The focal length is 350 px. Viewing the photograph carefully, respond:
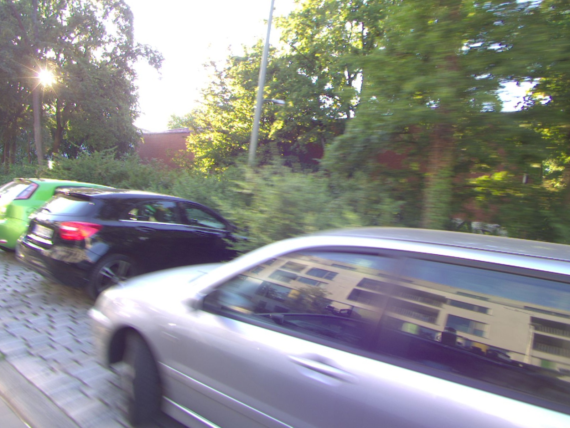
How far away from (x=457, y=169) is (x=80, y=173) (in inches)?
461

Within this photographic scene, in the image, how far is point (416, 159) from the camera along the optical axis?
25.7ft

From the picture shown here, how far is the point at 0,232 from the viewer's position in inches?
231

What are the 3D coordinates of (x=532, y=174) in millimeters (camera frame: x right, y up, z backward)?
(5726, 864, -8042)

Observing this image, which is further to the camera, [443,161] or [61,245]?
[443,161]

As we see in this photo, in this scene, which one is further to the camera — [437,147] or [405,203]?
[405,203]

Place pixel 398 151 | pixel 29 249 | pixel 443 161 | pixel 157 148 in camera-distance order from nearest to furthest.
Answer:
pixel 29 249, pixel 443 161, pixel 398 151, pixel 157 148

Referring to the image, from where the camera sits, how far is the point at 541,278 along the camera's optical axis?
129 centimetres

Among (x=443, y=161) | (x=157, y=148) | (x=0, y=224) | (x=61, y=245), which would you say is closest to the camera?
(x=61, y=245)

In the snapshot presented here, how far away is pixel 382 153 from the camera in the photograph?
18.5 ft

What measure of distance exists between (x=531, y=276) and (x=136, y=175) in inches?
497

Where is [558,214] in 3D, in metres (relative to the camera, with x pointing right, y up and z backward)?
(4.17, 0.00, -5.28)

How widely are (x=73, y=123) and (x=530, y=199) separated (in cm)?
2020

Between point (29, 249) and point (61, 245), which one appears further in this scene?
point (29, 249)

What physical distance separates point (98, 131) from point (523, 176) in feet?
61.7

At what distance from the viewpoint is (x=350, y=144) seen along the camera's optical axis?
645 centimetres

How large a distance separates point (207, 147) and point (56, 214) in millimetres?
19381

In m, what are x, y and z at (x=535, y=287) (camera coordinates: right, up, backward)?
(0.97, -0.27, -1.33)

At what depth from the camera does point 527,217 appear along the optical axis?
5.31 metres

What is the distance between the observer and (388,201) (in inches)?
226

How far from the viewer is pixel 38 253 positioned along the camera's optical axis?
4405 mm

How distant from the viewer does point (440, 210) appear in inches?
200

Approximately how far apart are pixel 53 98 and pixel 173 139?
21.8m
